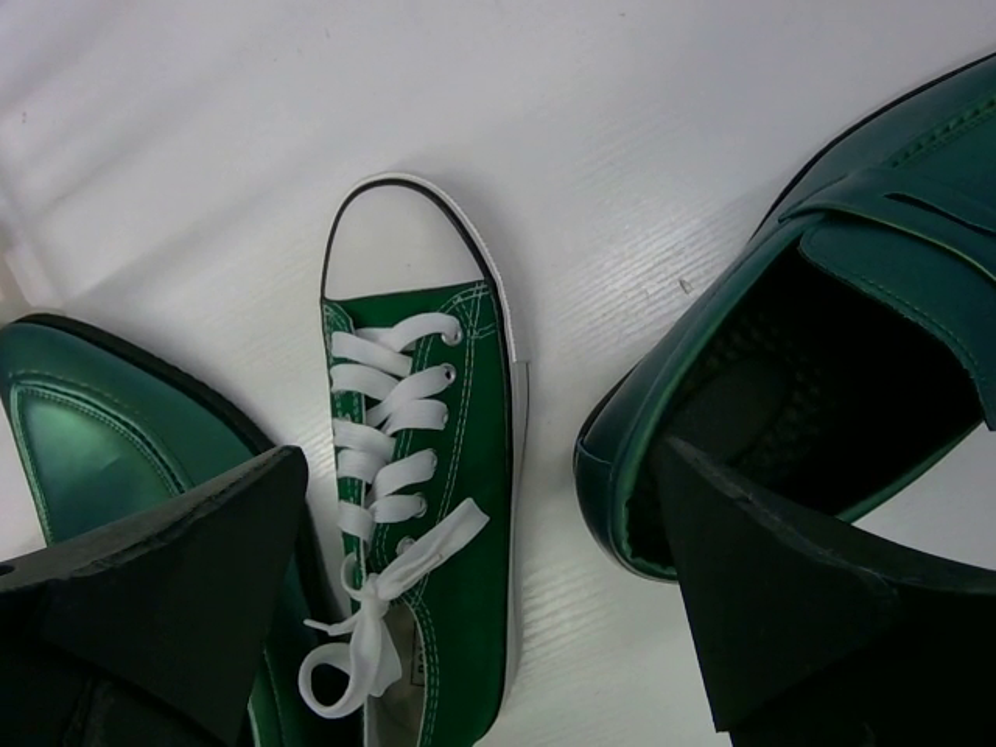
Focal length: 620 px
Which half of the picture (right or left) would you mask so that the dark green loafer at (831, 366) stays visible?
left

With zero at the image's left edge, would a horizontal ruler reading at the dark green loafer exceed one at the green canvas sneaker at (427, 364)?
yes

